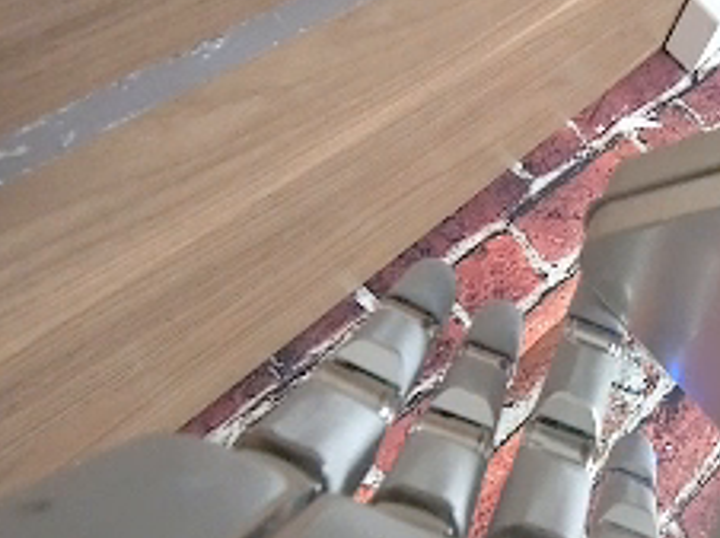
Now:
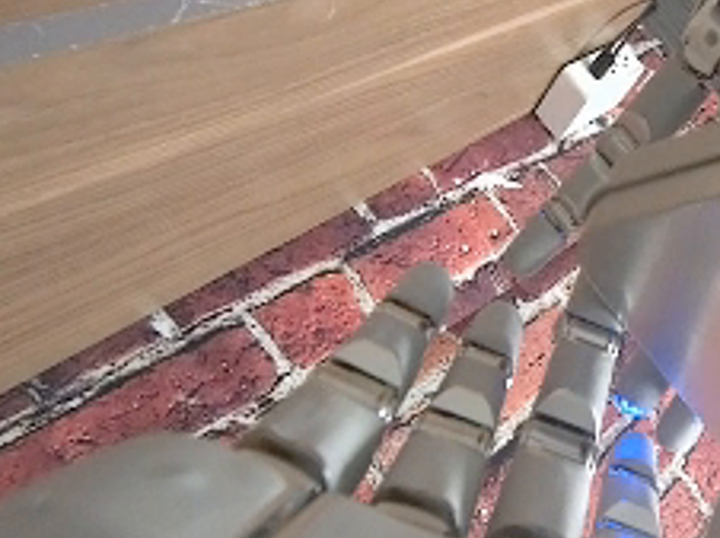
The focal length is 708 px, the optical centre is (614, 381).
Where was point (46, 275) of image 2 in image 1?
[280, 258]
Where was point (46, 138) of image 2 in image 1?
[282, 124]
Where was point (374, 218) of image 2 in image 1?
[530, 175]
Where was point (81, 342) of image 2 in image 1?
[304, 321]
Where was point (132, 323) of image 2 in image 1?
[341, 300]
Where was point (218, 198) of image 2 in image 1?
[406, 171]
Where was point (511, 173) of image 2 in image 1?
[649, 113]
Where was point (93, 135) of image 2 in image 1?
[316, 117]
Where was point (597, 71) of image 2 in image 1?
out of view
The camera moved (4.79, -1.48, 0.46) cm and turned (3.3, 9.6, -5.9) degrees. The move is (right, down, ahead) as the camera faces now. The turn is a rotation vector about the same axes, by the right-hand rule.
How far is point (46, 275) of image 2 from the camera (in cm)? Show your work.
Same point in image 1: (280, 258)
Lens distortion: small, but non-square pixels can throw off triangulation
Depth ≈ 38.8 cm
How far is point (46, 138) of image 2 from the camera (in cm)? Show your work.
Same point in image 1: (282, 124)
Lens distortion: small, but non-square pixels can throw off triangulation
Depth ≈ 31.5 cm
